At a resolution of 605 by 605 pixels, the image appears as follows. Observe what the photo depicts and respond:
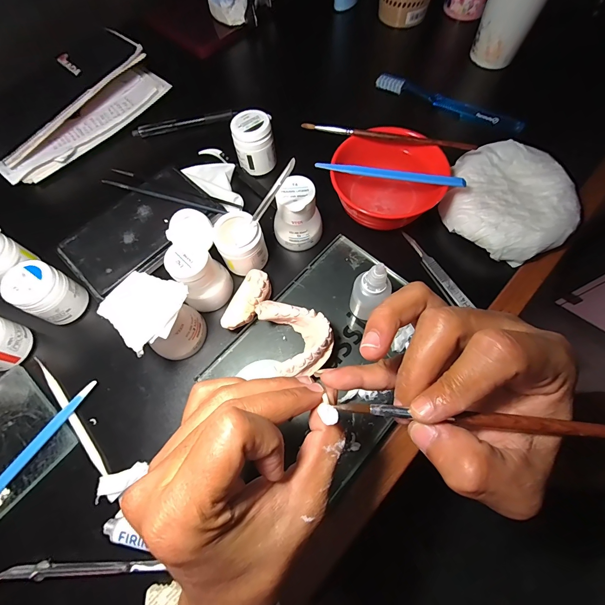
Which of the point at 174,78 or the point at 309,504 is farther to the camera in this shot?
the point at 174,78

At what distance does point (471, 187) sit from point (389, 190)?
7.8 centimetres

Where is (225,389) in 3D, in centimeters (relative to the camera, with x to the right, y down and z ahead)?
(-4.1, 4.6, 17.1)

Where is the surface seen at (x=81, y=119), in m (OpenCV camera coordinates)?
(-0.276, -0.228, 0.402)

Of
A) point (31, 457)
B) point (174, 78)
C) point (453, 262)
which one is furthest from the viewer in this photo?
point (174, 78)

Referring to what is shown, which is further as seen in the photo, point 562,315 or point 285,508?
point 562,315

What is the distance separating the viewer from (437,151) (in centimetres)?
31.2

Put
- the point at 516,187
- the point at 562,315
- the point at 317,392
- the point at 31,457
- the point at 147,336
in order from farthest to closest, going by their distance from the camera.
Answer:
the point at 562,315 > the point at 516,187 > the point at 31,457 > the point at 147,336 > the point at 317,392

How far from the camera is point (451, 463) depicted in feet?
0.44

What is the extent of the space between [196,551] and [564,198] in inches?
15.18

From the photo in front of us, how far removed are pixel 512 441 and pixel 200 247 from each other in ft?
0.81

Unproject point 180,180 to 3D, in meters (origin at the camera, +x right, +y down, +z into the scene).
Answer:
(-0.135, -0.135, 0.358)

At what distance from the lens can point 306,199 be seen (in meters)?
0.29

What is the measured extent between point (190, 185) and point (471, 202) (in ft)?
0.96

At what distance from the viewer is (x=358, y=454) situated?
0.834 ft

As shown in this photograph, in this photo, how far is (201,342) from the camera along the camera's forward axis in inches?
11.69

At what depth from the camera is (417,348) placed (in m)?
0.15

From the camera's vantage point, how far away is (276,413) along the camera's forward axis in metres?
0.16

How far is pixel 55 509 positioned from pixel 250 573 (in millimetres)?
207

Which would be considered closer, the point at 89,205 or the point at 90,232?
the point at 90,232

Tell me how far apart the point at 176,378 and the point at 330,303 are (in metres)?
0.16

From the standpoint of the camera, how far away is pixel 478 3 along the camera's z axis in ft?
1.48

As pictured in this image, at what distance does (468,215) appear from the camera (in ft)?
1.02
